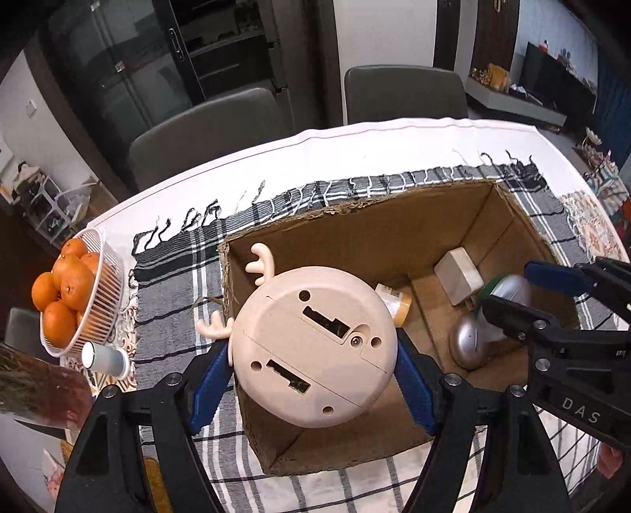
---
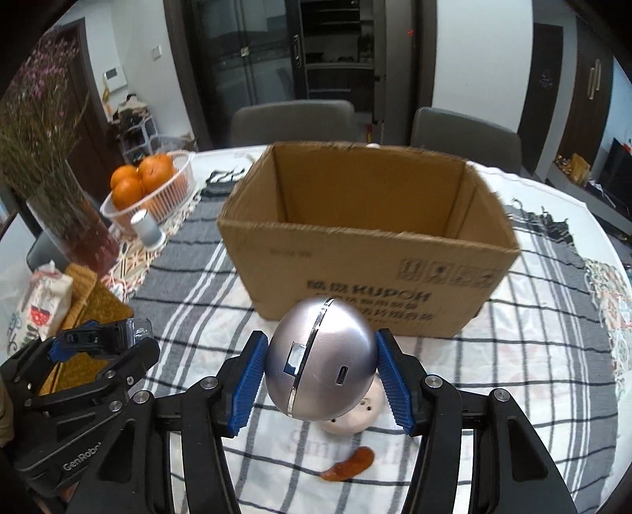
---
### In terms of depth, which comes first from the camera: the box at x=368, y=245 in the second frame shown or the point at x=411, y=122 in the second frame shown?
the box at x=368, y=245 in the second frame shown

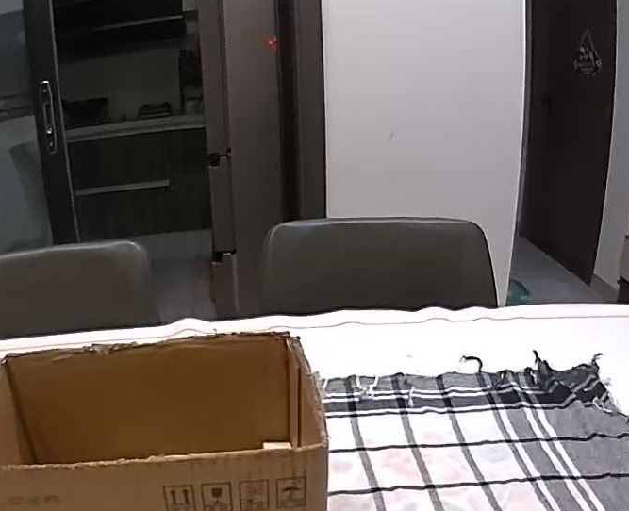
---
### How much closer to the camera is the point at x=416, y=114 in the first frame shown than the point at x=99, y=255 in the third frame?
12.6 inches

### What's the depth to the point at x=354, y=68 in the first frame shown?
16.3 inches

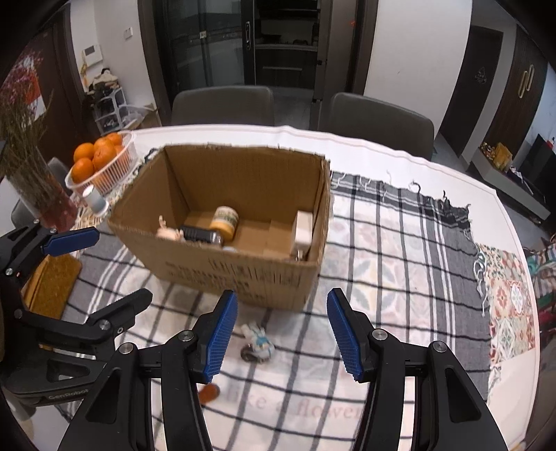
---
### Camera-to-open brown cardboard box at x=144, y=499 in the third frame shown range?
11.7 inches

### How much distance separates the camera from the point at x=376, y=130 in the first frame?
17.3 inches

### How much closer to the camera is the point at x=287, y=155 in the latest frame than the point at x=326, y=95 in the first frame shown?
34.1 inches

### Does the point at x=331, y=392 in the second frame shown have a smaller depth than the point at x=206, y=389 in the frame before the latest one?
yep

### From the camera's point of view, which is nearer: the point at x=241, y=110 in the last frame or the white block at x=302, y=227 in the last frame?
the white block at x=302, y=227 in the last frame

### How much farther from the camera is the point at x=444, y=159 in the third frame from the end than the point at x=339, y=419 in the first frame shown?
5.5 inches

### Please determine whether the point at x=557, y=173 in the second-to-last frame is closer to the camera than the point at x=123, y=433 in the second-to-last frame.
nope

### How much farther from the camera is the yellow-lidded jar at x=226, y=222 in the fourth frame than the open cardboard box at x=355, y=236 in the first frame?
5.2 inches

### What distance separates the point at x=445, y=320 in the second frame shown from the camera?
8.3 inches

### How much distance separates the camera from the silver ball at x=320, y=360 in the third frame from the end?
4.0 inches

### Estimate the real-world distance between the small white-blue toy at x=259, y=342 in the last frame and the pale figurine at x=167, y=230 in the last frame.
7.5 inches

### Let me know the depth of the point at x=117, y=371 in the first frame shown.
9.7 inches

